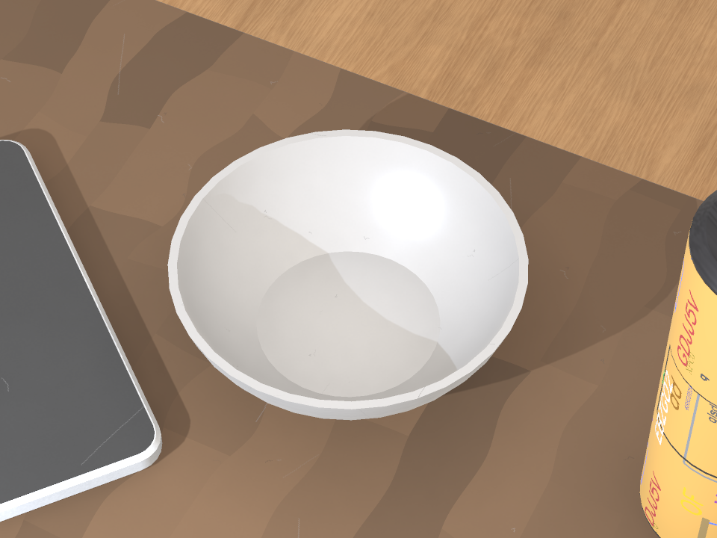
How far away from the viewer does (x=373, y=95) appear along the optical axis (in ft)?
2.568

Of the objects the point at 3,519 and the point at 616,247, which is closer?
the point at 3,519

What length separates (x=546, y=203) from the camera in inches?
29.47

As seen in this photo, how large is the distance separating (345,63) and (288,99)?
1.226m

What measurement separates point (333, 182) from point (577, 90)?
50.29 inches

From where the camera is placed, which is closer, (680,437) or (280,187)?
(680,437)

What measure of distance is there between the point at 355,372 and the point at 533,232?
9.1 centimetres

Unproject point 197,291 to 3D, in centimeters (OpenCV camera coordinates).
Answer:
(-5.4, 0.7, 69.4)

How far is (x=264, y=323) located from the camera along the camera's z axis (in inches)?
27.91

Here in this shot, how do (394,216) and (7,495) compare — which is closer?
(7,495)

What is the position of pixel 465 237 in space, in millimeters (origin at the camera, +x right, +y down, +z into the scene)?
(37, -11, 714)

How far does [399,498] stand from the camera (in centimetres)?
66.9

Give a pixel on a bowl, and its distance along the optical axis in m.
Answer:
(348,273), 0.723 m

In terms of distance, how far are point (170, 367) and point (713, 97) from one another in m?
1.347

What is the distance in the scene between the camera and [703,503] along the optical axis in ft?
2.050

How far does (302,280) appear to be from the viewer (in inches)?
28.37

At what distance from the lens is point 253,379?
65.4 cm

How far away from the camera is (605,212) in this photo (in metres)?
0.746
